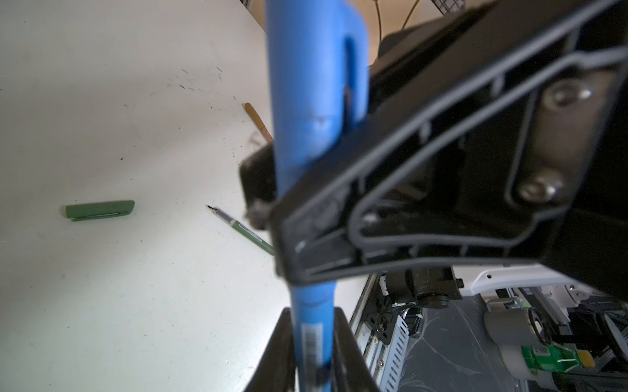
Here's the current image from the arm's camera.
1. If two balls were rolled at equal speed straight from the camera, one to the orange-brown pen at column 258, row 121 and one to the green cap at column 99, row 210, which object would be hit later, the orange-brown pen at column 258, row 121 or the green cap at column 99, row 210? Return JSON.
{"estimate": "the orange-brown pen"}
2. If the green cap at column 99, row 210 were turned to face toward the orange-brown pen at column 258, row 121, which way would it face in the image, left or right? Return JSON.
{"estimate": "right"}
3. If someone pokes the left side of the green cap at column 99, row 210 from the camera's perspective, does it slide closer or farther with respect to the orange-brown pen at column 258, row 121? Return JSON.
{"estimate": "closer"}
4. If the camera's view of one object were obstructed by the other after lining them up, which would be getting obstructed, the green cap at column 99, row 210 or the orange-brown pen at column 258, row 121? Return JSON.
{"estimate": "the orange-brown pen"}
